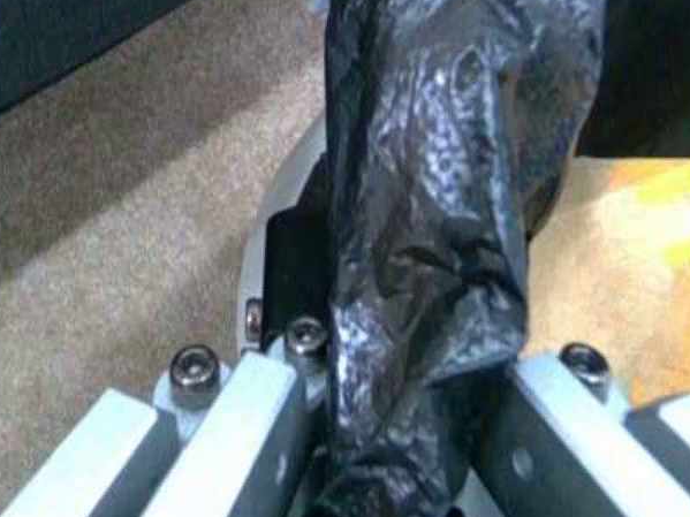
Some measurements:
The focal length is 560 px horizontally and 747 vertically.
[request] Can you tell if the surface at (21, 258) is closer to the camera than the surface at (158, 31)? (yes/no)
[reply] Yes
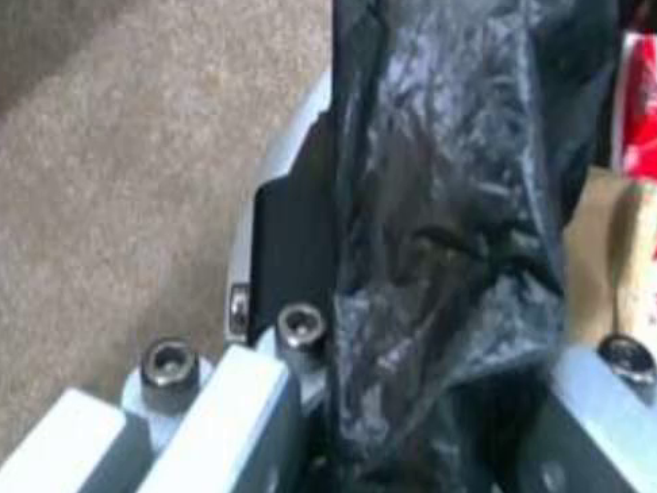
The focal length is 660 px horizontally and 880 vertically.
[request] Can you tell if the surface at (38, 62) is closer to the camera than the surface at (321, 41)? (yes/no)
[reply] Yes
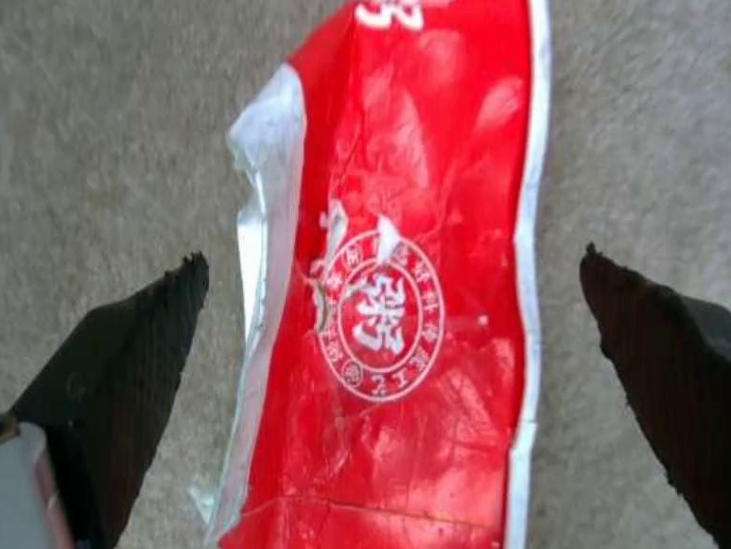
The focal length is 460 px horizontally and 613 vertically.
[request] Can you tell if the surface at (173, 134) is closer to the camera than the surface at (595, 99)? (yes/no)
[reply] No
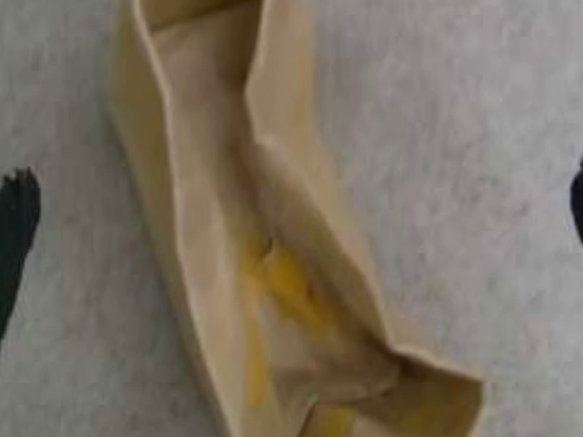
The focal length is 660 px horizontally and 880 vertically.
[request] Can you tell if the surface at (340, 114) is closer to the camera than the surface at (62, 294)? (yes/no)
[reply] No
